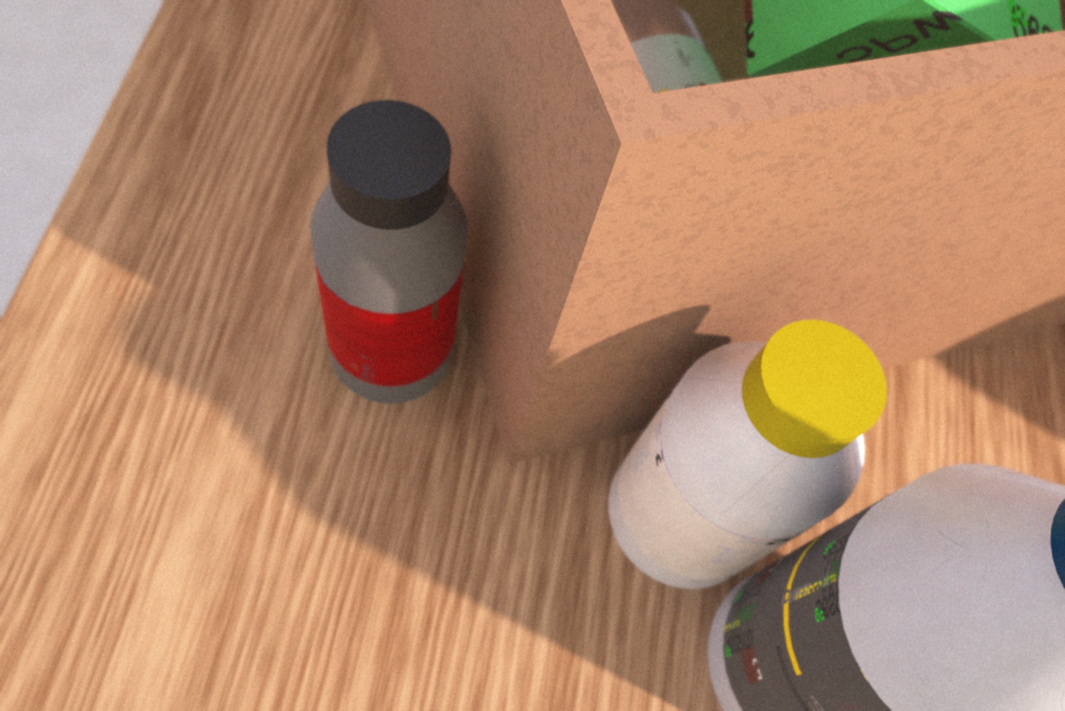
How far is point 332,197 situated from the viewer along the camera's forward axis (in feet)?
0.750

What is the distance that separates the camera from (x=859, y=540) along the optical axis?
0.657 ft

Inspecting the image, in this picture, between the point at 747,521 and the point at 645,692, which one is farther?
the point at 645,692

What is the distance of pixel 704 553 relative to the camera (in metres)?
0.254

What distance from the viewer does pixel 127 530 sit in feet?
0.908

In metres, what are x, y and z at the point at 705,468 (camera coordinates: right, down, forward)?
(0.043, 0.028, 0.223)

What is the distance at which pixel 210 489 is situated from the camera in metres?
0.286

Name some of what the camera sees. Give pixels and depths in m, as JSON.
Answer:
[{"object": "bottle", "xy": [747, 453], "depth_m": 0.216}]

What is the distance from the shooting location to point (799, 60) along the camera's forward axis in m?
0.242

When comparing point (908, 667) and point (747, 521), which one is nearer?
point (908, 667)

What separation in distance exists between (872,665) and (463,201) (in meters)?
0.174

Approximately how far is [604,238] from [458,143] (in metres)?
0.107

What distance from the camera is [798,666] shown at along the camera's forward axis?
222 mm

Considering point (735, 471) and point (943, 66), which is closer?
point (943, 66)

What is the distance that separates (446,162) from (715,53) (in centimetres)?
22.2

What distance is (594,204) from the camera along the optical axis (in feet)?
0.558

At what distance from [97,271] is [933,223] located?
268 mm

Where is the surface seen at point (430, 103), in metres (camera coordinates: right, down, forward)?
(-0.034, -0.084, 0.298)
